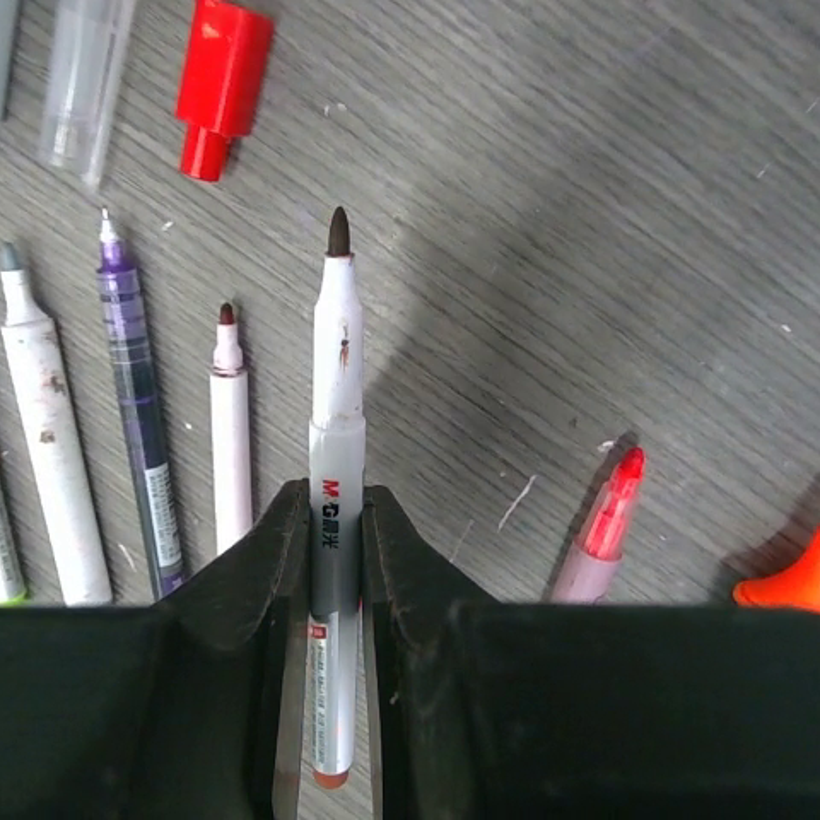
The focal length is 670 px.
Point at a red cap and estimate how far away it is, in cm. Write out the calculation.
Location: (231, 35)
Endpoints: (181, 84), (254, 99)
Size in the image = sqrt((254 - 181)^2 + (99 - 84)^2) = 75 px
Physical size: about 1.5 cm
Depth = focal length * physical size / size in the image = 670 * 1.5 / 75 = 13.4 cm
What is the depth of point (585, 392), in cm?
14.7
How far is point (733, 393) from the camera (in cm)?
13.9
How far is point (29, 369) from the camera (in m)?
0.172
